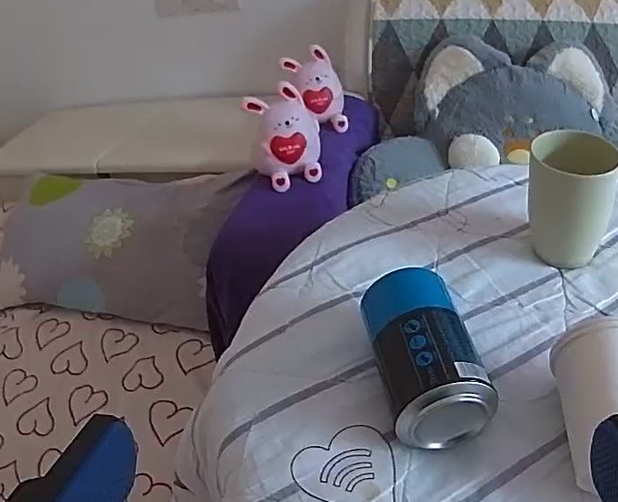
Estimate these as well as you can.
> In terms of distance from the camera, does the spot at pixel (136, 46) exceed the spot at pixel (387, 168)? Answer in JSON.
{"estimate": true}
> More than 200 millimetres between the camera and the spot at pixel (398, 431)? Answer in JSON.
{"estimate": true}
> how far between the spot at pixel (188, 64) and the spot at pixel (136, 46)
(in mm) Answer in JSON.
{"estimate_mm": 183}
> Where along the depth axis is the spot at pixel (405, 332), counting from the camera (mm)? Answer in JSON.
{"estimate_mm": 349}
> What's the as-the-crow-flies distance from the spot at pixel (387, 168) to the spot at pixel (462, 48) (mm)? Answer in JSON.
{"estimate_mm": 309}
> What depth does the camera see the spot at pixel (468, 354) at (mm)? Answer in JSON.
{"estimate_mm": 331}
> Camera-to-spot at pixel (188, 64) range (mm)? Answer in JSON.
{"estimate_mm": 1575}
